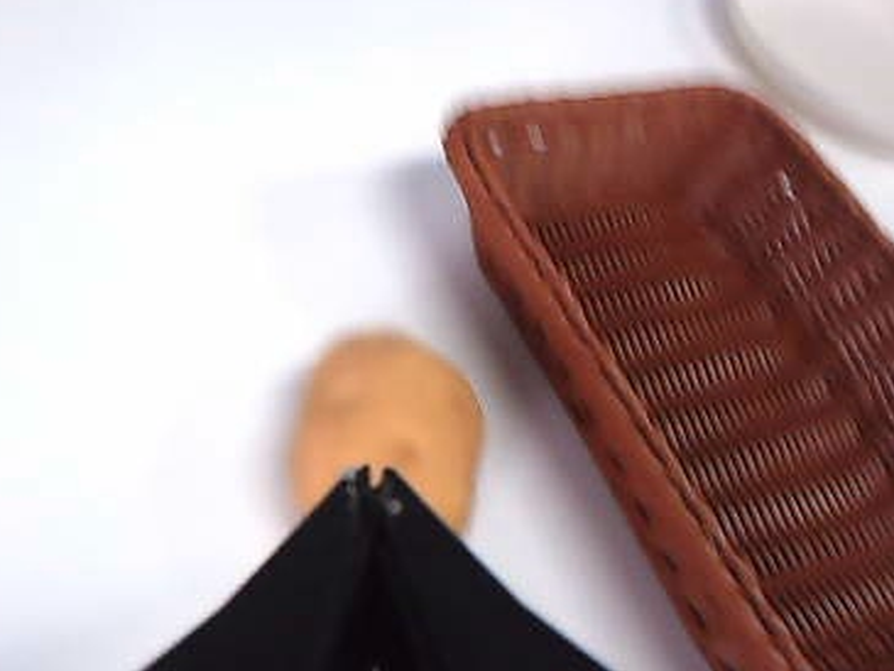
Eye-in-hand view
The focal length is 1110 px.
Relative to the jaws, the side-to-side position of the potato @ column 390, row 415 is 0.6 centimetres to the right.
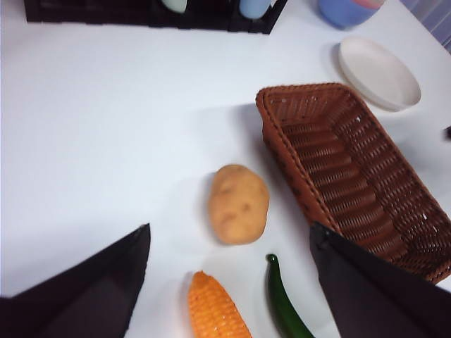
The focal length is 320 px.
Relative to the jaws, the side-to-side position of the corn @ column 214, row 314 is 1.4 centimetres to the left.
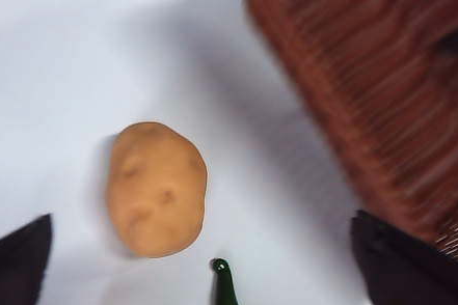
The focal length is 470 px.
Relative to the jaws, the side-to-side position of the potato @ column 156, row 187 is 2.8 centimetres to the left.
